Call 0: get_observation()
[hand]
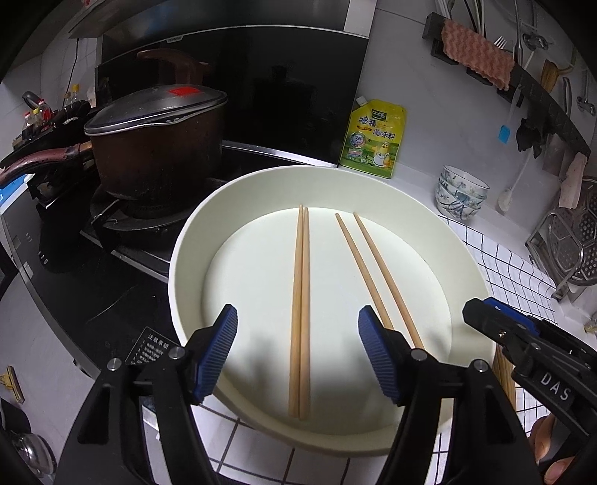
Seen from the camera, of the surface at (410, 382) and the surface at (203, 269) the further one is the surface at (203, 269).
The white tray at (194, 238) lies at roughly 174 millimeters from the camera.
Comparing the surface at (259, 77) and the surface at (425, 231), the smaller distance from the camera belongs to the surface at (425, 231).
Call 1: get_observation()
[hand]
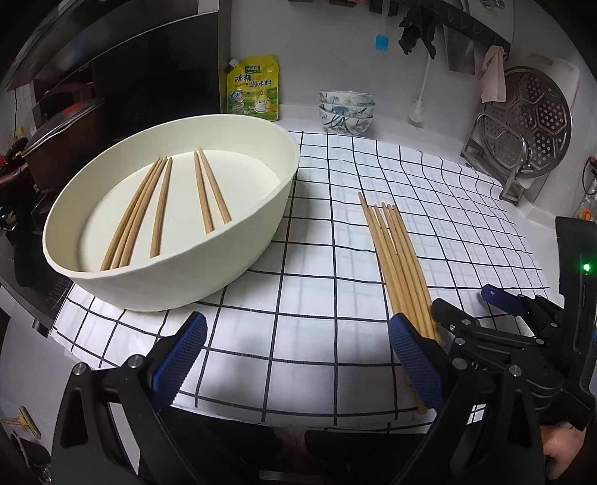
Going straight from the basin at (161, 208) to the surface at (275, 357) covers 186 millimeters.
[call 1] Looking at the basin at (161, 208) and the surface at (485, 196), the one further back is the surface at (485, 196).
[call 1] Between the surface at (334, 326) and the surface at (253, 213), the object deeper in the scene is the surface at (334, 326).
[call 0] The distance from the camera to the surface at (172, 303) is 116 millimeters.
